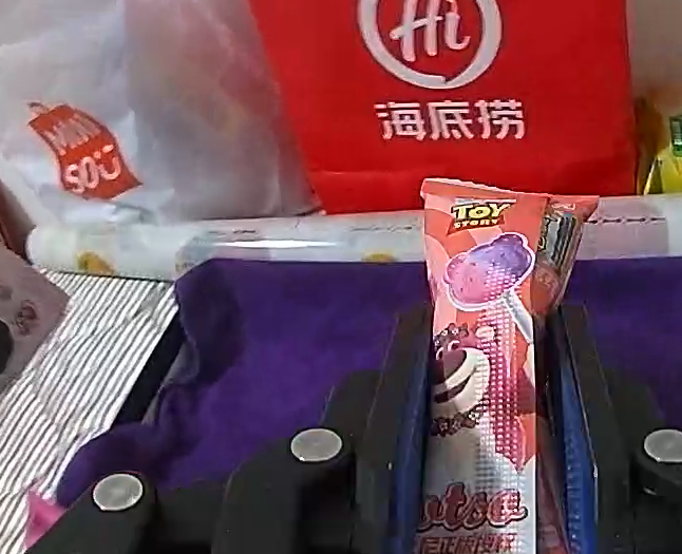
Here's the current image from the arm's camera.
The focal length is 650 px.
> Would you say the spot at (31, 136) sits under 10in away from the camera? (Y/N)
N.
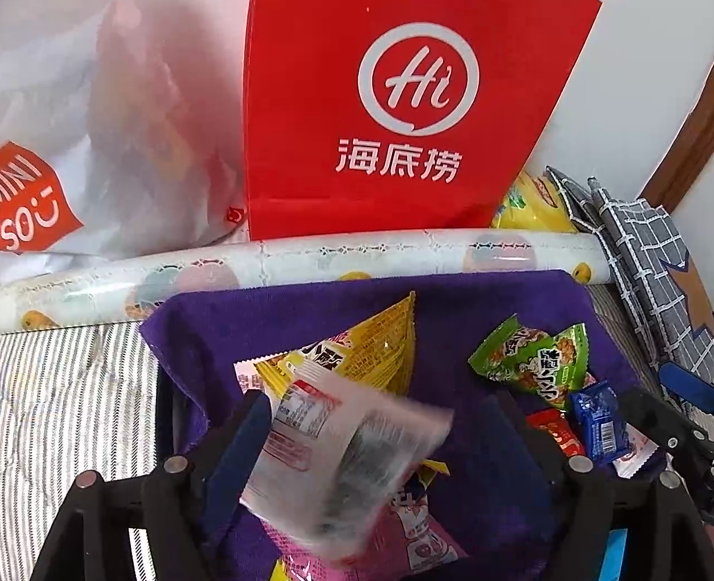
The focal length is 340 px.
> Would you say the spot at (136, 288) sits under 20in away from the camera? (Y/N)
Y.
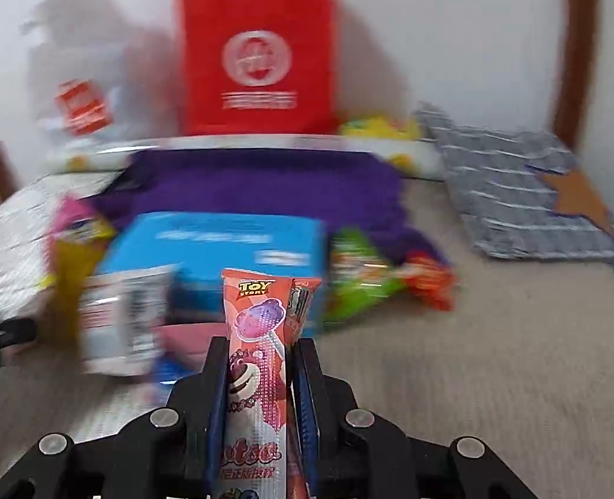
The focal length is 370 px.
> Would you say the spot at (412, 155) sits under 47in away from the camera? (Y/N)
Y.
